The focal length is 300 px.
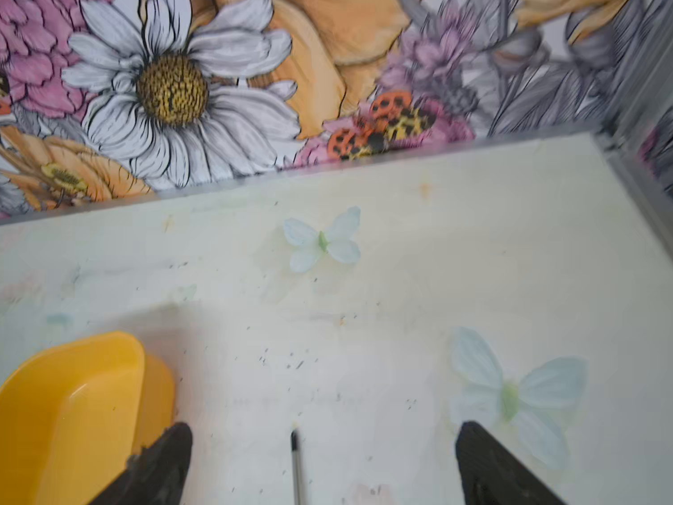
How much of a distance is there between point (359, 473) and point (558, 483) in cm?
14.5

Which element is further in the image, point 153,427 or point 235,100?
point 235,100

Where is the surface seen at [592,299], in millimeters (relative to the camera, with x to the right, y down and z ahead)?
(228, 40, 276)

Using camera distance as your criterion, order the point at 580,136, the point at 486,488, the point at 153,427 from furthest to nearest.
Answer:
1. the point at 580,136
2. the point at 153,427
3. the point at 486,488

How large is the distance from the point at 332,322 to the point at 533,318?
18.6 cm

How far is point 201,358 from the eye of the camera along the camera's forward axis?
31.5 cm

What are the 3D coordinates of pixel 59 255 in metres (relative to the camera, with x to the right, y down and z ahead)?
(-0.428, 0.004, 0.446)

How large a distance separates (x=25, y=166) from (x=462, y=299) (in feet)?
2.327

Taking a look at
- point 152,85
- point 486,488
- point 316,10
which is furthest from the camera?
point 152,85

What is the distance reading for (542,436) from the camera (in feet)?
0.766

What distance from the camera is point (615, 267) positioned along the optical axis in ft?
0.941

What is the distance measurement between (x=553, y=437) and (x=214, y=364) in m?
0.306

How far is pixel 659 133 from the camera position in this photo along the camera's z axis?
0.379 meters

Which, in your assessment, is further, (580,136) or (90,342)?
(580,136)

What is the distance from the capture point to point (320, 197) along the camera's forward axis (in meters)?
0.400

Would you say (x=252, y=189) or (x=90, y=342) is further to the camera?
(x=252, y=189)

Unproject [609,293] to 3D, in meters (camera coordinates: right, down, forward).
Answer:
(0.243, 0.035, 0.276)

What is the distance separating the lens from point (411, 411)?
0.257 m

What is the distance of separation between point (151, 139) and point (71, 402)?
34.8cm

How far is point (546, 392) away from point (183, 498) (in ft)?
1.047

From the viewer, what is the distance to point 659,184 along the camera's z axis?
38.1cm

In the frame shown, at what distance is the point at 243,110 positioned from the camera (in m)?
0.424

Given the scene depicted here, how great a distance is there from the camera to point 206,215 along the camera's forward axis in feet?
1.390
